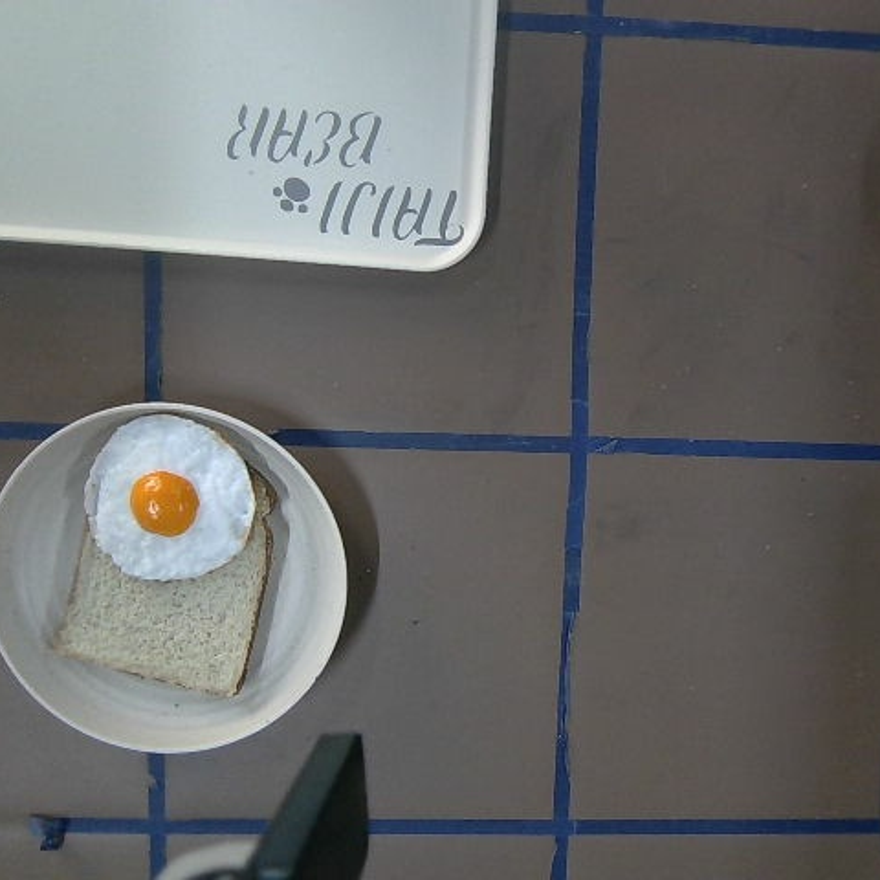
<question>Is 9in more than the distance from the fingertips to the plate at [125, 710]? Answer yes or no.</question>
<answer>No</answer>
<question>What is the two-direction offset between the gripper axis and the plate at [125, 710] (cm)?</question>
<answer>26.1cm to the left and 13.5cm down</answer>
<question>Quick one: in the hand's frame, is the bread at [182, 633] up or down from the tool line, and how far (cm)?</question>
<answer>8.8cm down</answer>
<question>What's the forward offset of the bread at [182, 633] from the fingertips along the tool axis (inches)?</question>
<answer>Approx. 12.4in</answer>
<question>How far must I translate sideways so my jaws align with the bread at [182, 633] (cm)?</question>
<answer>22.5cm to the left</answer>
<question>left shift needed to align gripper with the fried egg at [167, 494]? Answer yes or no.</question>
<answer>Yes</answer>
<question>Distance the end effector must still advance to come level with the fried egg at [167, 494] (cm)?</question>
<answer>Approx. 30.1cm</answer>
